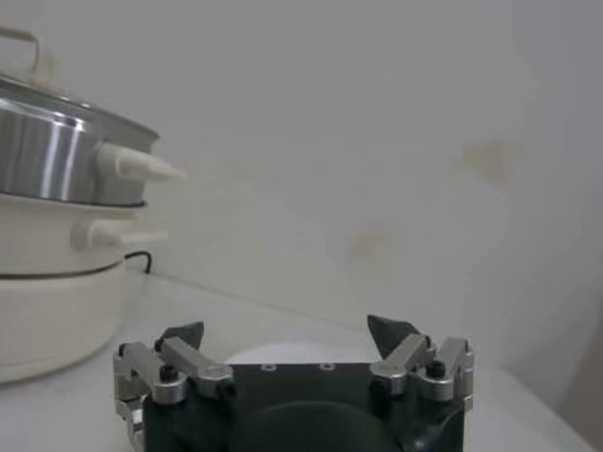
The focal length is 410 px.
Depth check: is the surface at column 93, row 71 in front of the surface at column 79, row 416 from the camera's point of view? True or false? False
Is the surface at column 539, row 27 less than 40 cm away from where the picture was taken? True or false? False
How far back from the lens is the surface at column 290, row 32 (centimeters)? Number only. 67.7
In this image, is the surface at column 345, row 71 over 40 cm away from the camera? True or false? True
